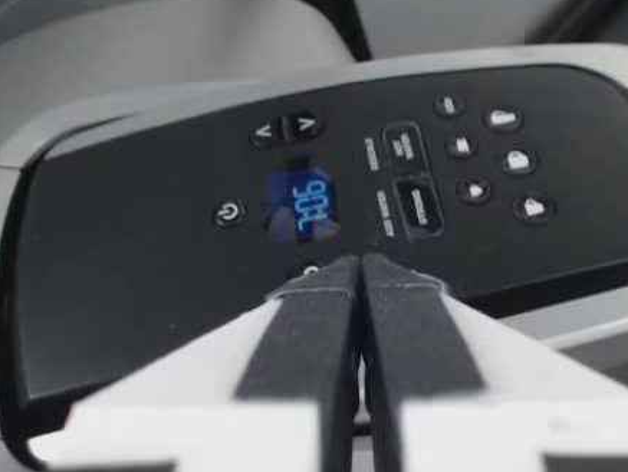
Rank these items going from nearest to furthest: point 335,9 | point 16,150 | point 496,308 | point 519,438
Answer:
point 519,438 < point 496,308 < point 16,150 < point 335,9

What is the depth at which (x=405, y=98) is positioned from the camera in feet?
0.852

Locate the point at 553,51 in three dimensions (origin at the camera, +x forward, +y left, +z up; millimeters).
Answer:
(269, -71, 55)

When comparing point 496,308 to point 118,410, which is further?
point 496,308

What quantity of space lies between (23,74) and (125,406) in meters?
0.271

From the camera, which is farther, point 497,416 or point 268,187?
point 268,187

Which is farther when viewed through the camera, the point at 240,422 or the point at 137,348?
the point at 137,348

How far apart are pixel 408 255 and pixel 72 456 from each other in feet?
0.562

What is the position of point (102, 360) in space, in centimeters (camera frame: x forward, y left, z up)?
(23.0, 5.2, -3.1)

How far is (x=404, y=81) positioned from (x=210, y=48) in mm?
74

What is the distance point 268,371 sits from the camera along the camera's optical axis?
77mm

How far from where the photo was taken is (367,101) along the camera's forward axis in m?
0.261

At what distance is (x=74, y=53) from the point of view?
0.315 meters

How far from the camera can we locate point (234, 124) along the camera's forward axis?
26.4cm

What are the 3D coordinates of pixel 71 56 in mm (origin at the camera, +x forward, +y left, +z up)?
(315, 82, 61)

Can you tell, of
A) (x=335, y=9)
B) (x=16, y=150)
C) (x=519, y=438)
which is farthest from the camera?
(x=335, y=9)

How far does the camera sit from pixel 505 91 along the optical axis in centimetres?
25.7

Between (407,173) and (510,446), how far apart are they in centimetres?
18.3

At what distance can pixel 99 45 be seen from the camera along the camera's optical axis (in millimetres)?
315

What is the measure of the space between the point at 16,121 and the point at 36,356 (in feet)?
0.318

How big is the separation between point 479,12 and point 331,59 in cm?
29.0

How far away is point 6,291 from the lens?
0.252m

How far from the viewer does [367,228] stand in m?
0.235
